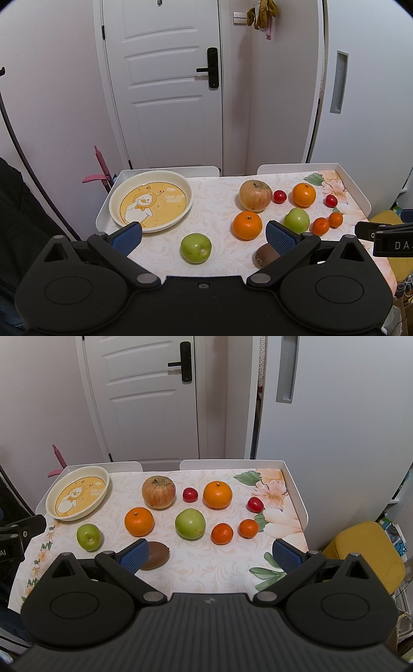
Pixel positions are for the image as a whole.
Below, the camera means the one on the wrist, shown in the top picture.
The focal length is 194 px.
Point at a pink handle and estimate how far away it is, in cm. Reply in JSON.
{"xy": [102, 165], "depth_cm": 60.1}
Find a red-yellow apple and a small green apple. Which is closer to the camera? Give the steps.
Red-yellow apple: at (255, 195), depth ≈ 38.6 cm
Small green apple: at (195, 248), depth ≈ 30.7 cm
Depths: 30.7 < 38.6
Closer to the camera: small green apple
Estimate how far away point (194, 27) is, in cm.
91.6
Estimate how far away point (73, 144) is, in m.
0.844
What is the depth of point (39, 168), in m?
0.592
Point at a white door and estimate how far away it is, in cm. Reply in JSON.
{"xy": [165, 85], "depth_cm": 114.9}
